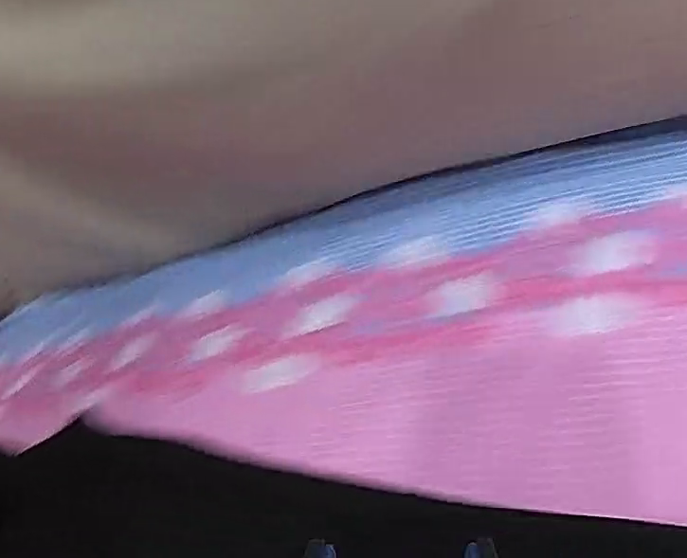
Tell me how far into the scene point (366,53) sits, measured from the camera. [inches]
13.8 in

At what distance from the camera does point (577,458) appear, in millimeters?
234 mm

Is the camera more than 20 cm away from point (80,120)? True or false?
true

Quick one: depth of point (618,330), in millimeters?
278 mm

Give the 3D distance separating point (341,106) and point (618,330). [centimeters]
22.5 cm

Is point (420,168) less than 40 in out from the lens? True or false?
true

